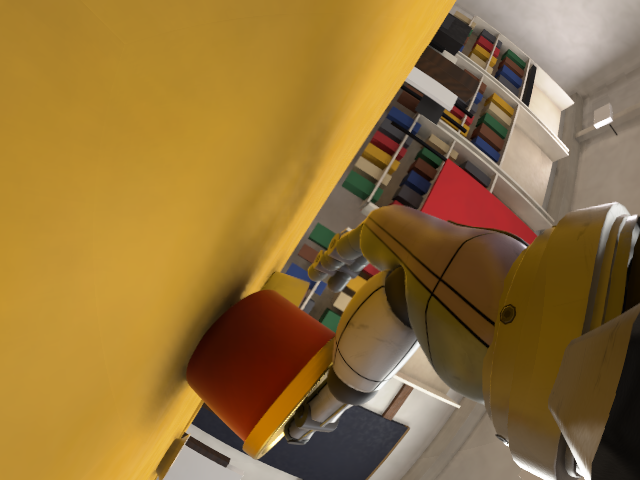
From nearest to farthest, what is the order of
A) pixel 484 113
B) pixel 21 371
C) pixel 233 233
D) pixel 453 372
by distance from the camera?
pixel 21 371 → pixel 453 372 → pixel 233 233 → pixel 484 113

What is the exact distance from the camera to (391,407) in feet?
9.524

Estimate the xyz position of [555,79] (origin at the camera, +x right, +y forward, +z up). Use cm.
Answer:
(452.5, 362.9, 308.4)

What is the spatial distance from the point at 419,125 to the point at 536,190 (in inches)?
80.48

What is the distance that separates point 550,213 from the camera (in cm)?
329.3

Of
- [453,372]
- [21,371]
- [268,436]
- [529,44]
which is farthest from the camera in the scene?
[529,44]

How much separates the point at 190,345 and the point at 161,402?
40mm

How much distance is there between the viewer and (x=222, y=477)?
120.6 cm

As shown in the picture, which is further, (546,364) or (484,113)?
(484,113)

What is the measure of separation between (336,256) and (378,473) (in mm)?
4119

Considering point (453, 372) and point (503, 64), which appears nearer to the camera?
point (453, 372)

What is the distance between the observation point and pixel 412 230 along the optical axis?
95 millimetres

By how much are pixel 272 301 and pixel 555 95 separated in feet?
18.245

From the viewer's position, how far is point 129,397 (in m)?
0.060

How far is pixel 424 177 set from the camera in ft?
9.095

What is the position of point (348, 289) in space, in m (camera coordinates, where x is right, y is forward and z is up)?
(0.280, 2.801, -0.486)

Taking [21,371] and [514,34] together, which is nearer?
[21,371]

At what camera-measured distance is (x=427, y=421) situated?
2.981 m

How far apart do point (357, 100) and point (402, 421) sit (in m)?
3.759

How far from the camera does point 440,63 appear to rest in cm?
70.1

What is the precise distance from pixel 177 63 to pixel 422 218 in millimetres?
96

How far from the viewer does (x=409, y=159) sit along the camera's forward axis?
2989 mm

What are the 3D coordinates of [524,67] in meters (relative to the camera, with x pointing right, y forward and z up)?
(3.117, 3.072, 2.629)
